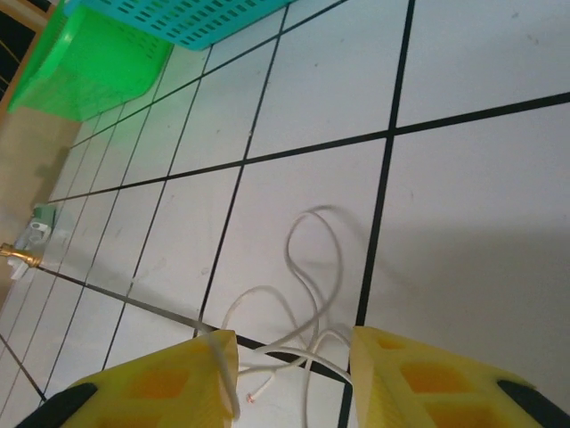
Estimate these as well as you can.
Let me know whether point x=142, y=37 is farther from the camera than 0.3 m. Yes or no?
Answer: Yes
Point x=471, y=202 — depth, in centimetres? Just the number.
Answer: 11.8
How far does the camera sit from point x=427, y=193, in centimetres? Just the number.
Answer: 13.0
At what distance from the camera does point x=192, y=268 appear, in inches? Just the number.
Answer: 8.6
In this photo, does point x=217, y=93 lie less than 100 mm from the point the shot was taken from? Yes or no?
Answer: No
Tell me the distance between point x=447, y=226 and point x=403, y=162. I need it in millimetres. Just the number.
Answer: 34
